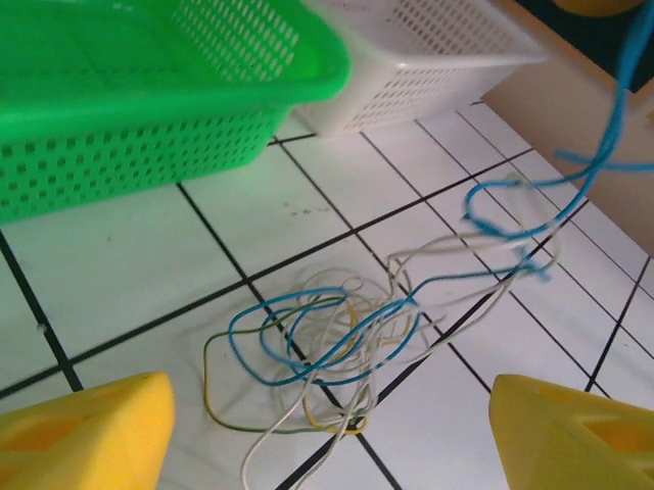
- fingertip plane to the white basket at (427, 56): 24.9 cm
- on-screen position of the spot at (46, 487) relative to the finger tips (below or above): below
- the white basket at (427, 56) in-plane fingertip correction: 7.0 cm right, 6.7 cm up
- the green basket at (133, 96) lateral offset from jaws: 7.4 cm left
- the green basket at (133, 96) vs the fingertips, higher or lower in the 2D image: higher
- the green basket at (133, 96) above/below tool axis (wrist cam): 5.6 cm up
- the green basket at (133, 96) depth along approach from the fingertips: 9.2 cm
